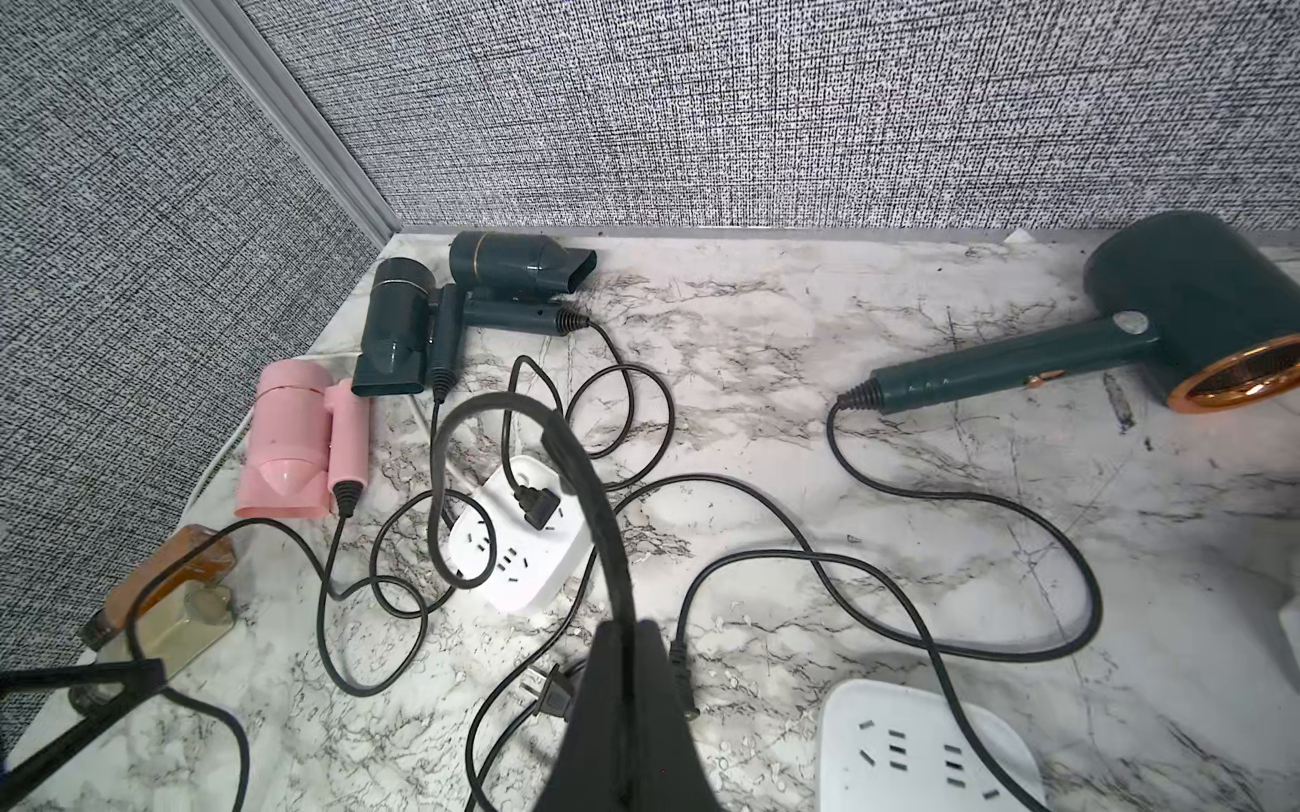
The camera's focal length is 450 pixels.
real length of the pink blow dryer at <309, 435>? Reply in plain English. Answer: About 6.0 in, I think.
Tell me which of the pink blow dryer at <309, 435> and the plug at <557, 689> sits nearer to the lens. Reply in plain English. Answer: The plug sits closer.
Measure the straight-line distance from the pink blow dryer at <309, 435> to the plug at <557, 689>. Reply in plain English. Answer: Looks like 13.4 in.
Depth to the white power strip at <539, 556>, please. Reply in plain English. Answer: Its depth is about 13.5 in.
